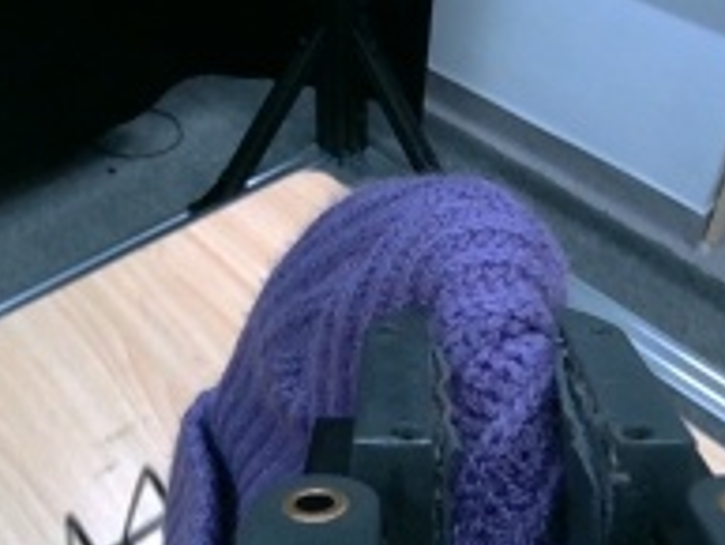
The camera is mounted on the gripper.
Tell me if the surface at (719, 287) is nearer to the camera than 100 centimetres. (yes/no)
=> no
